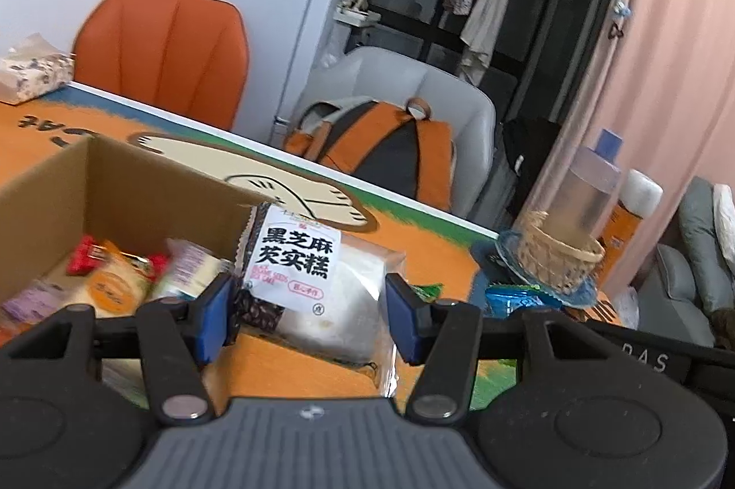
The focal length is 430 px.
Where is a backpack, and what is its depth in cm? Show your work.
Pixel: (382, 144)
Opposite edges: (308, 108), (454, 162)
Span in pixels = √((454 − 308)² + (162 − 108)²) = 156 px
Real span ≈ 34.4 cm
Distance = focal length × real span ÷ span in pixels = 430 × 34.4 ÷ 156 = 94.8 cm
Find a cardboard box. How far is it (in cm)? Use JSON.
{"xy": [102, 188], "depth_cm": 29.8}
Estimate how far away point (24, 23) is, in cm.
74.5
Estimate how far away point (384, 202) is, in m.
0.584
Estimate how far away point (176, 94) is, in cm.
110.3
